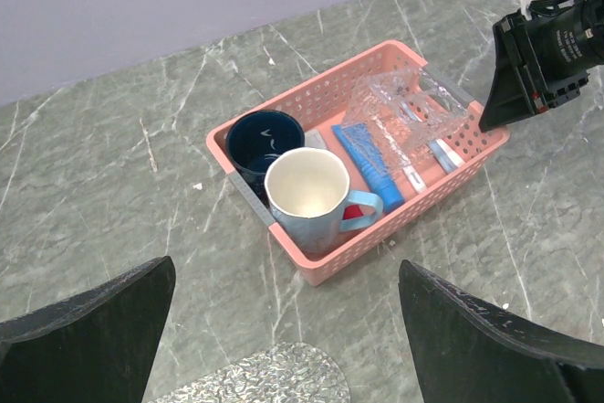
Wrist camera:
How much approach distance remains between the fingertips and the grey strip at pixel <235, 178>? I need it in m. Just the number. 0.226
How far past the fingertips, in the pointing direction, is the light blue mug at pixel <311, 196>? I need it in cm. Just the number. 19.1
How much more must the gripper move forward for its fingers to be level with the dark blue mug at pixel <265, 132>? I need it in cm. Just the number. 30.0
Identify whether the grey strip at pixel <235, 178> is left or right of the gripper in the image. left
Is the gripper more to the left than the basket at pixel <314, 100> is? yep
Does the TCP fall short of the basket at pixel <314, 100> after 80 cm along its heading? nope
